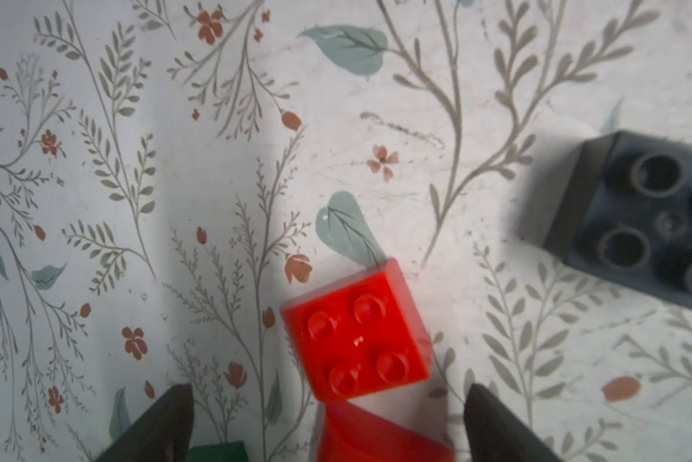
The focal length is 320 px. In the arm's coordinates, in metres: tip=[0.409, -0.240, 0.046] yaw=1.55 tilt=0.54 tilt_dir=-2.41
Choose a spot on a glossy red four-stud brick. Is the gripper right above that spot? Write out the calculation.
Glossy red four-stud brick: pixel (355, 336)
Spot straight below the gripper: (334, 383)
Error right in the picture ≈ 0.007 m
Error up in the picture ≈ 0.015 m
Picture right, in the arm's axes = (cos(yaw), sin(yaw)) = (cos(1.55), sin(1.55)) = (0.021, 1.000)
Picture up, in the arm's axes = (-sin(yaw), cos(yaw)) = (-1.000, 0.021)
Move = error right * picture right + error up * picture up = 0.007 * (0.021, 1.000) + 0.015 * (-1.000, 0.021) = (-0.015, 0.007) m
Target = tip + move = (0.409, -0.240) + (-0.015, 0.007) = (0.394, -0.233) m
Distance to move = sqrt((-0.015)^2 + 0.007^2) = 0.017 m
Lined up (within 0.02 m)? 0.017 < 0.02, so yes
